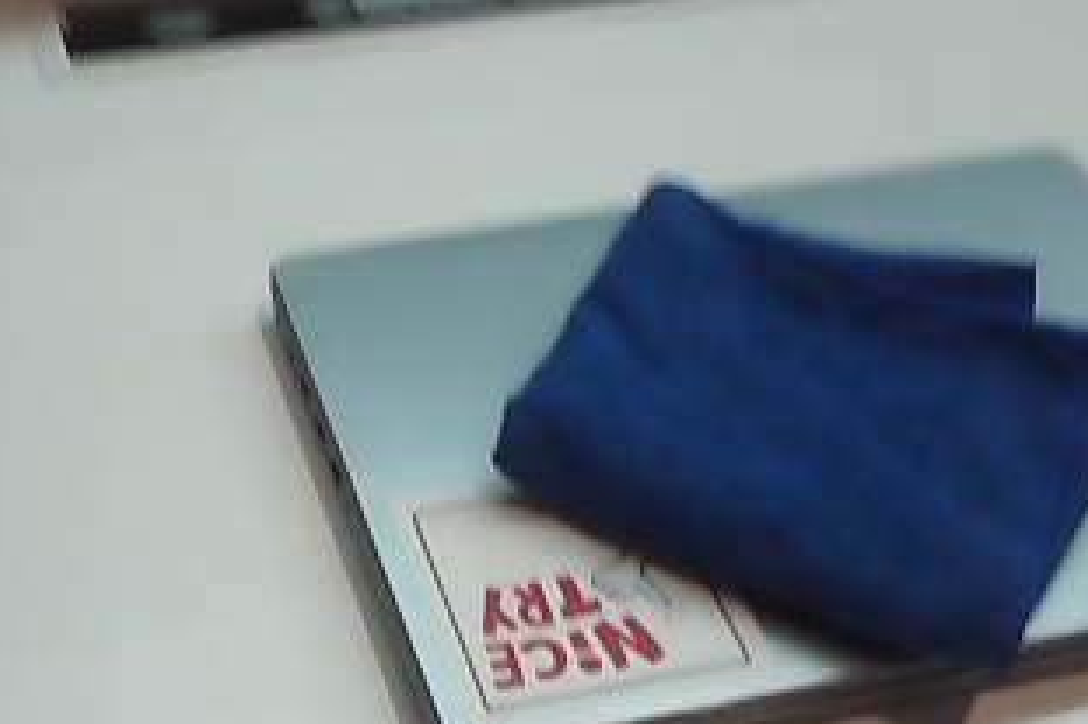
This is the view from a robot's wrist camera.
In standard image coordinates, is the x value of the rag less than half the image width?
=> no
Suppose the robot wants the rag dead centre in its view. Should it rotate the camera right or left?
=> right
